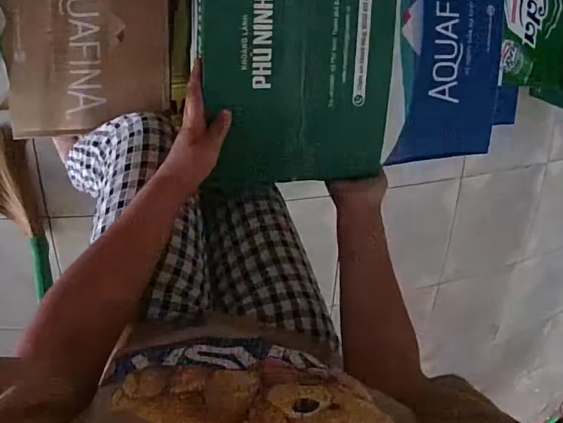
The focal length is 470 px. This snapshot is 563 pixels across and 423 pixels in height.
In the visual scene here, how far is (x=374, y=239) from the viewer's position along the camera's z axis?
0.579m

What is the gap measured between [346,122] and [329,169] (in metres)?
0.069

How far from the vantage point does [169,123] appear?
1.937ft

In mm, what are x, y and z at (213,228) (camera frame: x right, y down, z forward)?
(-92, 23, 634)

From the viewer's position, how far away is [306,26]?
0.529m

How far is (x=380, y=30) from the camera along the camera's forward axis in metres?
0.552

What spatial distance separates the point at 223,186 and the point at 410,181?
897 mm

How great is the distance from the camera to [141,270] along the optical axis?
0.463m

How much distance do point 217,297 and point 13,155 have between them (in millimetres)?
730

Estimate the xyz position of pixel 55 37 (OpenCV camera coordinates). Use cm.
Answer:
(-34.8, -26.4, 62.6)

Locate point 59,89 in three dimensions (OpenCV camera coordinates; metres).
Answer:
(-0.352, -0.189, 0.668)

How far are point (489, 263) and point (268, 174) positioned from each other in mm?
1247

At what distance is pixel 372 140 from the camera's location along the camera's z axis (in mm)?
618

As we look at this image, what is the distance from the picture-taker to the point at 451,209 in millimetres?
1437

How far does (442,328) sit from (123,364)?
1.614 metres

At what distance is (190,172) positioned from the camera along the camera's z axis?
0.526 meters

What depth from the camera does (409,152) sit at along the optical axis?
0.770m
